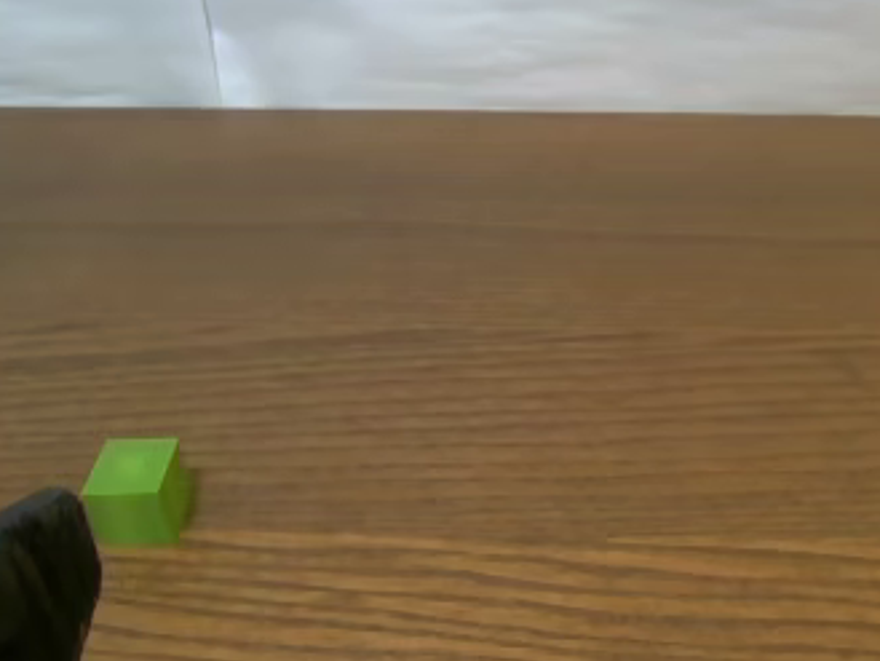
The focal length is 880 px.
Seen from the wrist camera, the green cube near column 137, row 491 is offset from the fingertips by 14 cm to the left.
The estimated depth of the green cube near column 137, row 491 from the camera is 29 cm.
